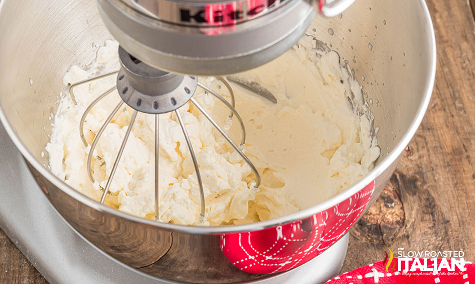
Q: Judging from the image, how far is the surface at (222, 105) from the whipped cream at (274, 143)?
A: Roughly 1.6 inches.
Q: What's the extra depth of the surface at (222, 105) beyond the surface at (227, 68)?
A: 6.9 inches, approximately.
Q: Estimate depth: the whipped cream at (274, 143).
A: Around 19.2 inches.
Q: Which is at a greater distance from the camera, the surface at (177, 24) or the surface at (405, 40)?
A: The farther one is the surface at (405, 40).
